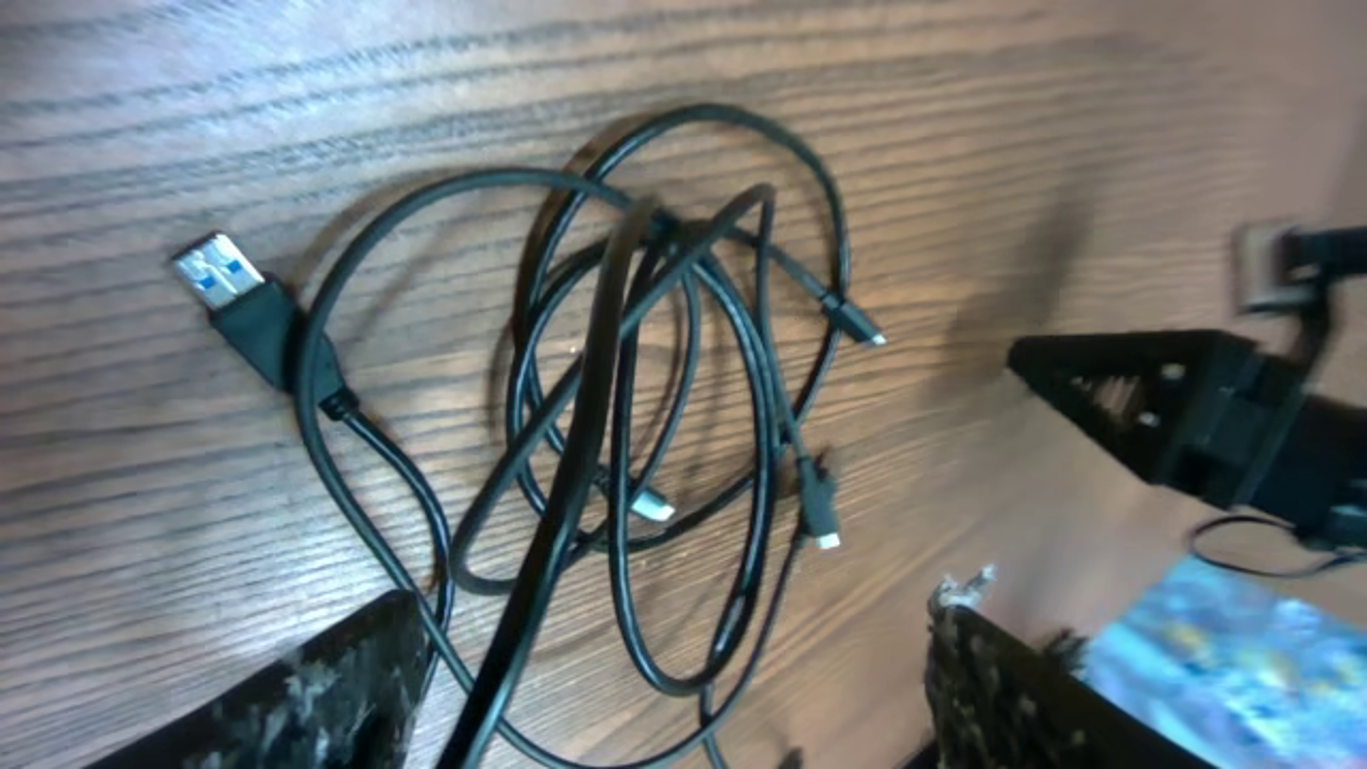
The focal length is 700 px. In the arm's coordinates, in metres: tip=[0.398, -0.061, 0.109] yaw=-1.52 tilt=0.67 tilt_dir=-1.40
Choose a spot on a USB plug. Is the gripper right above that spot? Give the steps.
USB plug: pixel (225, 278)
Going straight down, the gripper lands at: (405, 380)
Gap right in the picture ≈ -0.034 m
Gap up in the picture ≈ 0.032 m
Picture right, in the arm's axes = (cos(yaw), sin(yaw)) = (cos(-1.52), sin(-1.52)) = (0.051, -0.999)
Picture up, in the arm's axes = (-sin(yaw), cos(yaw)) = (0.999, 0.051)
Move = gap right · picture right + gap up · picture up = -0.034 · (0.051, -0.999) + 0.032 · (0.999, 0.051) = (0.030, 0.036) m
Goal = tip + move = (0.398, -0.061) + (0.030, 0.036) = (0.428, -0.025) m
Distance to move = √(0.030² + 0.036²) = 0.047 m
Lined up (within 0.02 m)? 0.047 ≥ 0.02, so no
